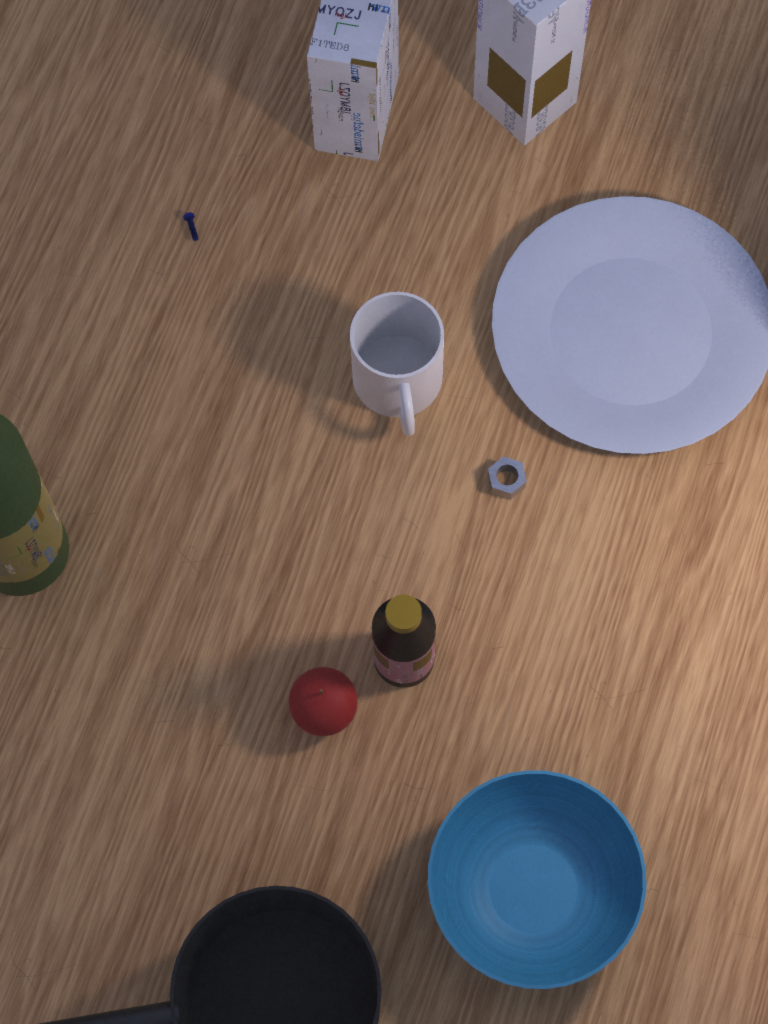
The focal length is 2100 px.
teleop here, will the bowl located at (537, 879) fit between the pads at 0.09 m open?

No.

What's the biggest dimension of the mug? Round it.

0.1 m.

